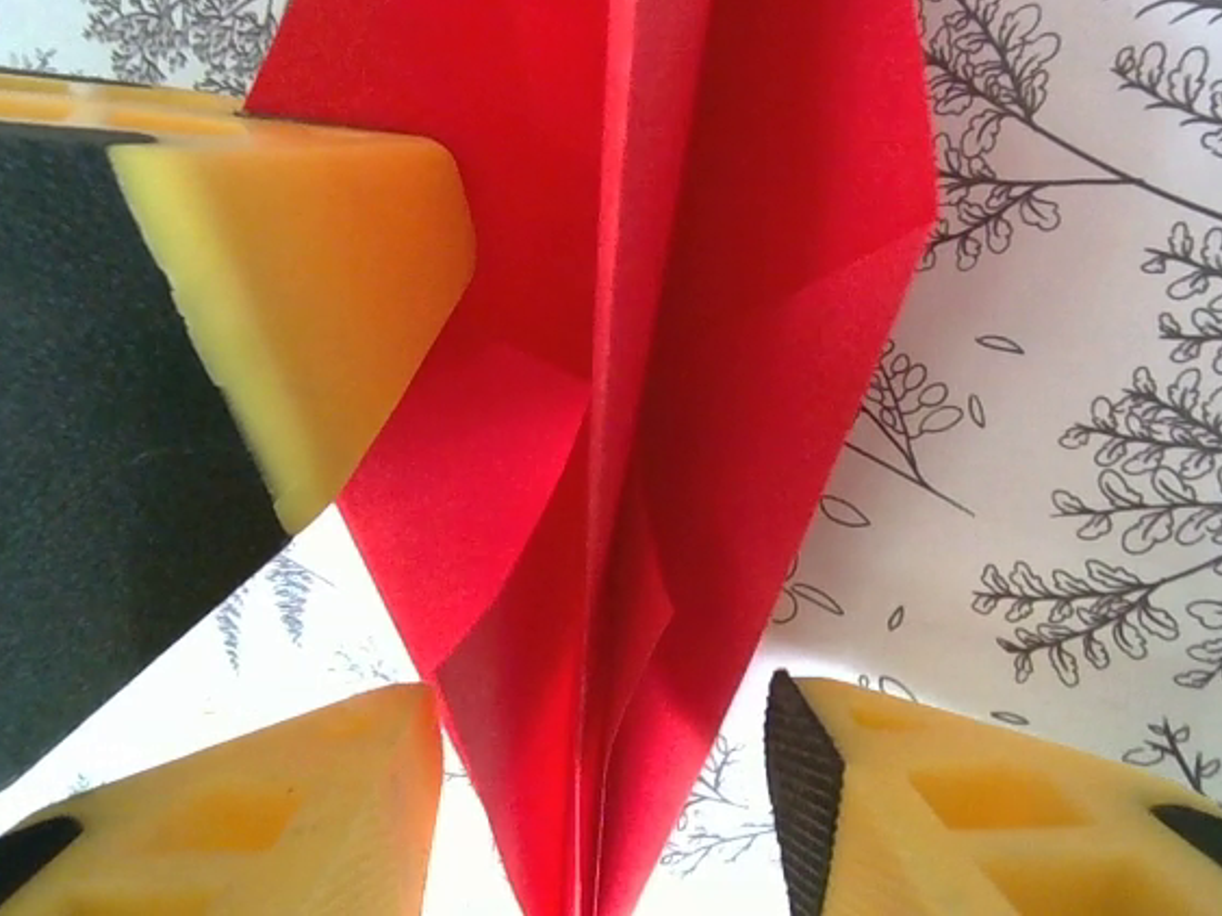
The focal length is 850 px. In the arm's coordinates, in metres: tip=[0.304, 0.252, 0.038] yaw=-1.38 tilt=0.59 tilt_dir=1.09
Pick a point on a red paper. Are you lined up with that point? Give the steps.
Red paper: pixel (446, 24)
Where the gripper would land: (642, 687)
Error right in the image ≈ -0.013 m
Error up in the image ≈ 0.074 m
Image right, in the arm's axes = (cos(yaw), sin(yaw)) = (cos(-1.38), sin(-1.38)) = (0.190, -0.982)
Image up, in the arm's axes = (-sin(yaw), cos(yaw)) = (0.982, 0.190)
Move = error right × image right + error up × image up = -0.013 × (0.190, -0.982) + 0.074 × (0.982, 0.190) = (0.070, 0.027) m
New position = tip + move = (0.304, 0.252) + (0.070, 0.027) = (0.374, 0.279) m
Distance to move = √(0.070² + 0.027²) = 0.075 m
Lined up (within 0.02 m)? 0.075 ≥ 0.02, so no
